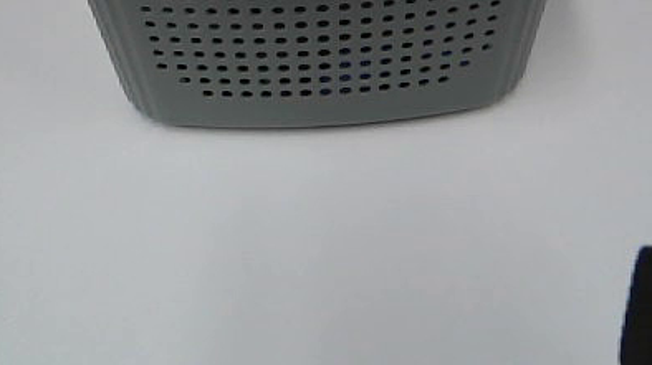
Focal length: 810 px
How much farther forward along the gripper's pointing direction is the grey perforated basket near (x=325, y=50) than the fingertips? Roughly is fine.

Around 28 cm

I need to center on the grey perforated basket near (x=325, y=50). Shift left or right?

Right

